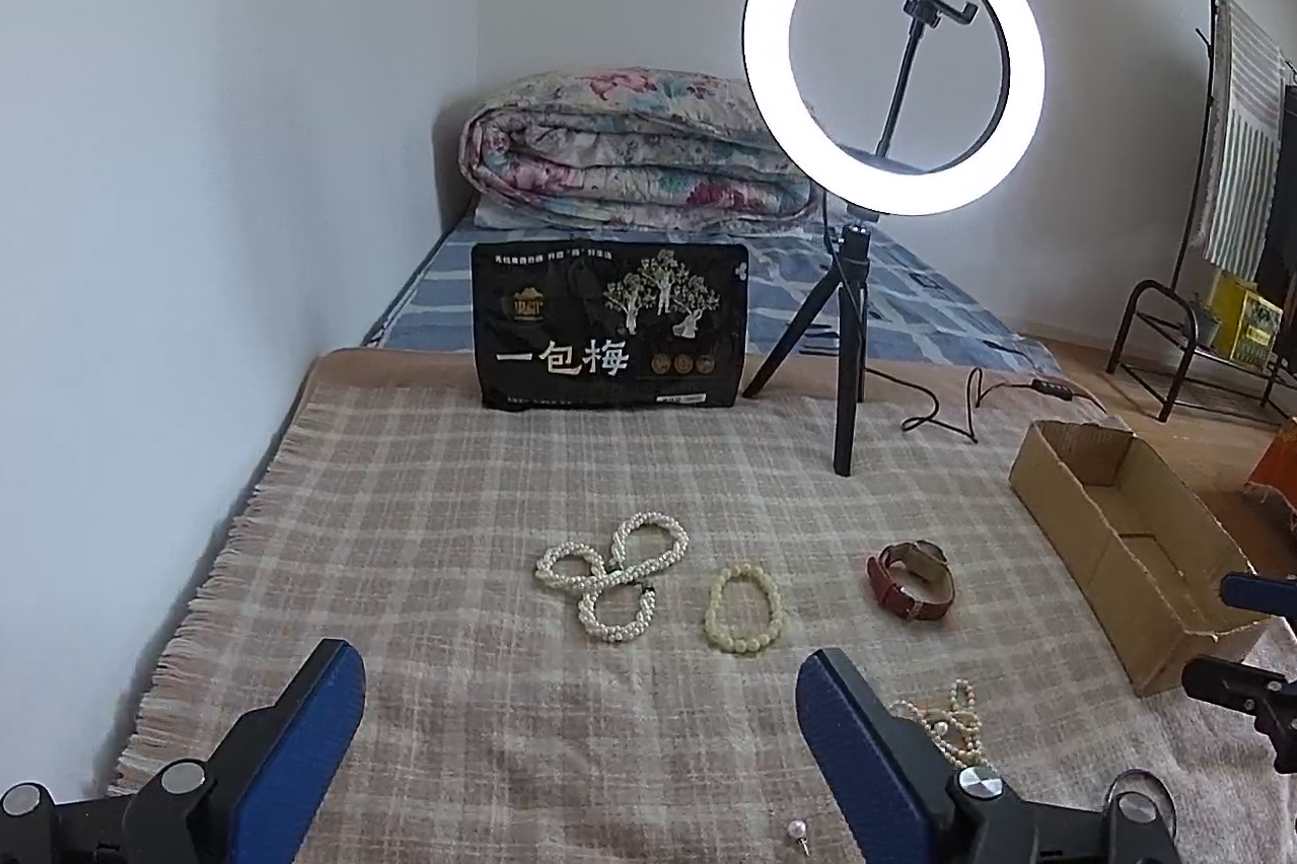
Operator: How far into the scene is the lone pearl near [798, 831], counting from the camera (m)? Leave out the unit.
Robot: 0.247
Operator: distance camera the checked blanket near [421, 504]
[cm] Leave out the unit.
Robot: 43.8
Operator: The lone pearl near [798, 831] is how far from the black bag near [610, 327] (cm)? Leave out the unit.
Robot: 40.7
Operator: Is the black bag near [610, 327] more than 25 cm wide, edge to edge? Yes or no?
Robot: no
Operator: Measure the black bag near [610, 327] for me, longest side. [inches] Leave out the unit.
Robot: 9.3
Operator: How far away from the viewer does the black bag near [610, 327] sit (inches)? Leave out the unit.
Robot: 20.4
